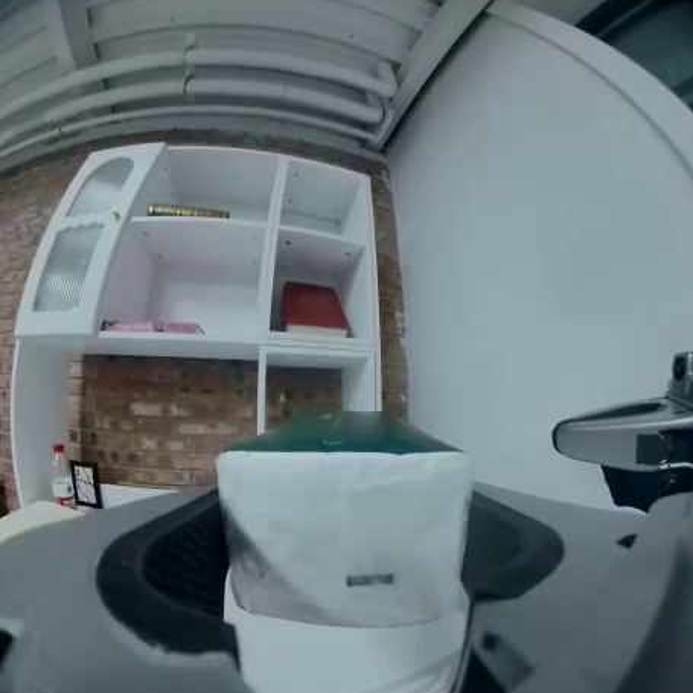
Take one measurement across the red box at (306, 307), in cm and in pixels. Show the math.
Real size ≈ 19.2 cm
Endpoints: (280, 305), (345, 312)
Size in pixels = sqrt((345 - 280)^2 + (312 - 305)^2) = 65 px
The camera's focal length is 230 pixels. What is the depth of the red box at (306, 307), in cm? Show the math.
Depth = focal length * real size / size in pixels = 230 * 19.2 / 65 = 67.9 cm
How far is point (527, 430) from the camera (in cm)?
50.6
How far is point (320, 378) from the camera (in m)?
0.856
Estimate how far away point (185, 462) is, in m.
0.668
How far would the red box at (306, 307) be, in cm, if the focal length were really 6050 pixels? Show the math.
Depth = focal length * real size / size in pixels = 6050 * 19.2 / 65 = 1787.1 cm
